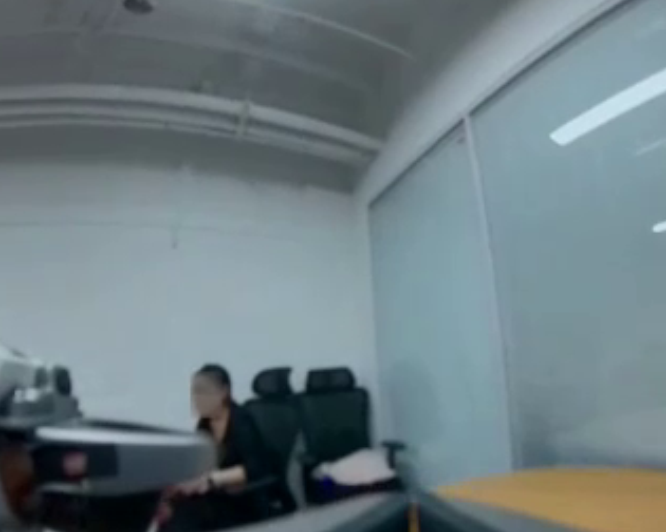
<question>The surface at (237, 108) — depth?
A) 1.12 m B) 0.64 m C) 0.36 m D) 1.96 m</question>
<answer>D</answer>
<question>How far does the seated person near (218, 423) lie from the point of view of this shot?
A) 6.05 m B) 1.37 m C) 2.25 m D) 3.69 m</question>
<answer>B</answer>
<question>What's the z-distance of the surface at (356, 123) from the camera?
A) 1.35 m B) 2.81 m</question>
<answer>B</answer>
<question>What distance separates the surface at (449, 148) from the camera?
A) 2.91 m B) 0.92 m C) 0.51 m D) 1.63 m</question>
<answer>D</answer>
<question>Judging from the image, how far is the surface at (546, 300) from the seated person near (218, 423)?
A) 1.03 m B) 1.51 m C) 2.20 m</question>
<answer>B</answer>
<question>Estimate how far from the lens the surface at (451, 226) is.
A) 1.55 m B) 3.32 m C) 7.13 m</question>
<answer>A</answer>
<question>the camera and the surface at (278, 256) less than 1 m apart?
A) Yes B) No</question>
<answer>B</answer>
<question>I'm trying to figure out if the surface at (358, 79) or the surface at (546, 300) is closer to the camera. Which?
A) the surface at (358, 79) B) the surface at (546, 300)</question>
<answer>B</answer>
